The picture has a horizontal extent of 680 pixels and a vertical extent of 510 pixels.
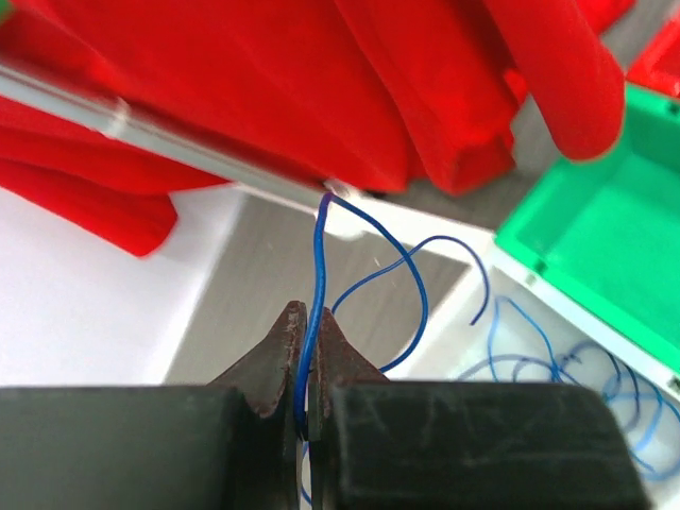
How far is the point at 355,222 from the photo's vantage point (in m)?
0.445

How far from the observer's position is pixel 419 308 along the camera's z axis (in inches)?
16.08

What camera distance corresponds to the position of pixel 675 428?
29.4cm

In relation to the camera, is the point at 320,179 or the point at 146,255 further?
the point at 146,255

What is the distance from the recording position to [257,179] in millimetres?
357

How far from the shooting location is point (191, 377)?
1.834 feet

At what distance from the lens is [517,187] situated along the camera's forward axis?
383 mm

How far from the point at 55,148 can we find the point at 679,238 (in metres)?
0.460

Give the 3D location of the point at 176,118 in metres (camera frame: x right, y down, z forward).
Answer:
(-0.104, -0.087, 0.286)

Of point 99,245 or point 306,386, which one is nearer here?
point 306,386

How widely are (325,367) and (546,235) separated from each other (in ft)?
0.941

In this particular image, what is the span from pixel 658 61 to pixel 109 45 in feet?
0.982

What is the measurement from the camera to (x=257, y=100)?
0.818 feet

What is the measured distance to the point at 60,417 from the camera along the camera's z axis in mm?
32

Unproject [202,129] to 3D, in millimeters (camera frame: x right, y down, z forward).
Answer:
(-93, -85, 306)

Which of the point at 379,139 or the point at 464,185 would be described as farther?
the point at 464,185

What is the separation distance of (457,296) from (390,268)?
4.72 inches
